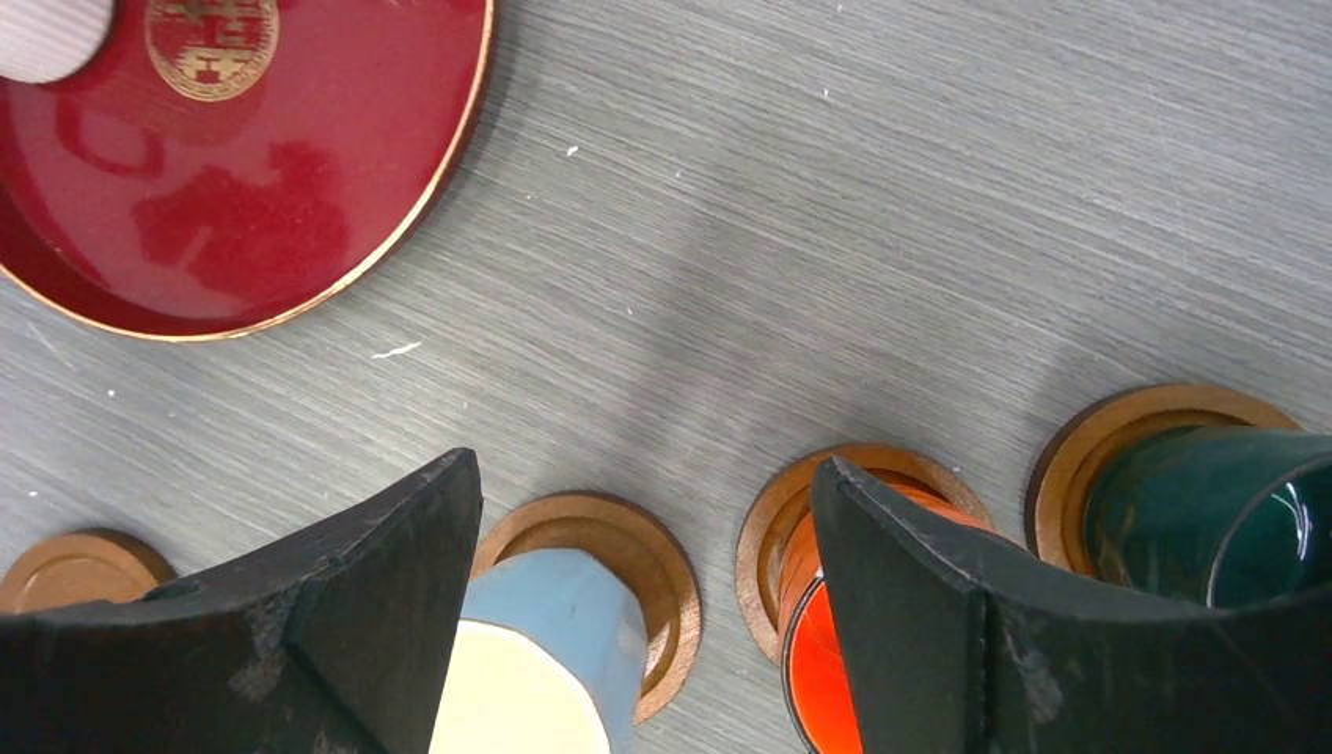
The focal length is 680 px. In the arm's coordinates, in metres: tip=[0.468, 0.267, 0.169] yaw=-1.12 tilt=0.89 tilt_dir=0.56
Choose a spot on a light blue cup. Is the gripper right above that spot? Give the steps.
Light blue cup: pixel (547, 592)
Where the gripper would land: (695, 427)
Offset right in the picture ≈ -0.044 m
Offset up in the picture ≈ -0.051 m
Picture right, in the arm's axes = (cos(yaw), sin(yaw)) = (cos(-1.12), sin(-1.12)) = (0.436, -0.900)
Picture up, in the arm's axes = (-sin(yaw), cos(yaw)) = (0.900, 0.436)
Move = offset right * picture right + offset up * picture up = -0.044 * (0.436, -0.900) + (-0.051) * (0.900, 0.436) = (-0.065, 0.017) m
New position = tip + move = (0.468, 0.267) + (-0.065, 0.017) = (0.403, 0.284) m
Distance to move = sqrt((-0.065)^2 + 0.017^2) = 0.067 m
Lined up (within 0.02 m)? 0.067 >= 0.02, so no
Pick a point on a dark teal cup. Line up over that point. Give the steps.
Dark teal cup: pixel (1208, 506)
Where the gripper would land: (695, 427)
Offset right in the picture ≈ 0.159 m
Offset up in the picture ≈ -0.019 m
Picture right, in the arm's axes = (cos(yaw), sin(yaw)) = (cos(-1.12), sin(-1.12)) = (0.436, -0.900)
Picture up, in the arm's axes = (-sin(yaw), cos(yaw)) = (0.900, 0.436)
Move = offset right * picture right + offset up * picture up = 0.159 * (0.436, -0.900) + (-0.019) * (0.900, 0.436) = (0.052, -0.151) m
New position = tip + move = (0.468, 0.267) + (0.052, -0.151) = (0.520, 0.116) m
Distance to move = sqrt(0.052^2 + (-0.151)^2) = 0.160 m
Lined up before moving (within 0.02 m)? 0.160 >= 0.02, so no
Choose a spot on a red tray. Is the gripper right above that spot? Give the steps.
Red tray: pixel (223, 168)
Where the gripper would land: (695, 427)
Offset right in the picture ≈ -0.227 m
Offset up in the picture ≈ 0.124 m
Picture right, in the arm's axes = (cos(yaw), sin(yaw)) = (cos(-1.12), sin(-1.12)) = (0.436, -0.900)
Picture up, in the arm's axes = (-sin(yaw), cos(yaw)) = (0.900, 0.436)
Move = offset right * picture right + offset up * picture up = -0.227 * (0.436, -0.900) + 0.124 * (0.900, 0.436) = (0.013, 0.258) m
New position = tip + move = (0.468, 0.267) + (0.013, 0.258) = (0.481, 0.525) m
Distance to move = sqrt(0.013^2 + 0.258^2) = 0.258 m
Lined up (within 0.02 m)? 0.258 >= 0.02, so no
